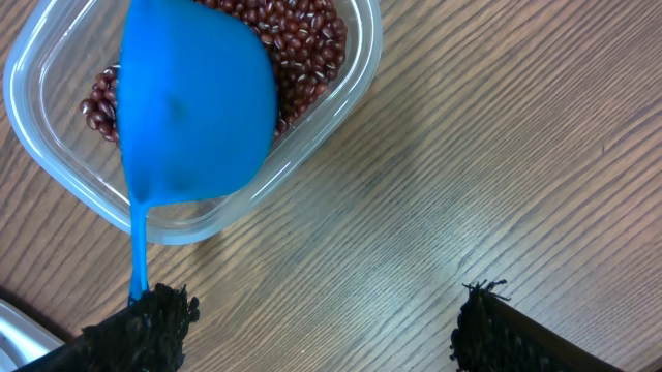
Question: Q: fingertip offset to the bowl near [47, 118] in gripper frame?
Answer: 12.7 cm to the left; 3.6 cm up; 7.6 cm forward

